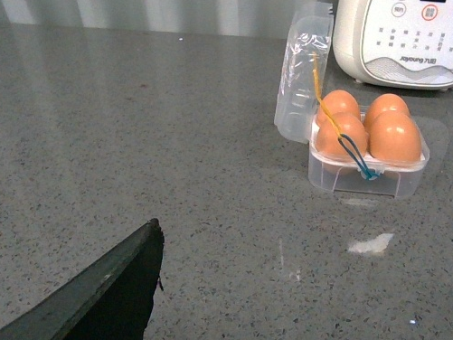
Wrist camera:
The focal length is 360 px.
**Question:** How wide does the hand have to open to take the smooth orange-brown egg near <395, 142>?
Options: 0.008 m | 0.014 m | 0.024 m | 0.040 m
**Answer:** 0.040 m

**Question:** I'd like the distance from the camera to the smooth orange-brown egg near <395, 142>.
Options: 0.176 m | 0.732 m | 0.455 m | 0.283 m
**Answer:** 0.283 m

